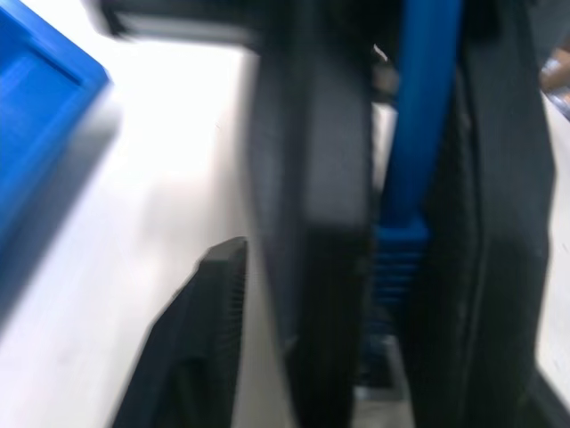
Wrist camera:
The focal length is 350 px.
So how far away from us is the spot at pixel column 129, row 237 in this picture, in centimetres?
12.7
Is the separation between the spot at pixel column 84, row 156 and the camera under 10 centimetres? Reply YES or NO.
NO
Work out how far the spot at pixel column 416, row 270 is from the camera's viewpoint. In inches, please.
2.5
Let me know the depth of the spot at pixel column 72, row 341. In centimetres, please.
10.3
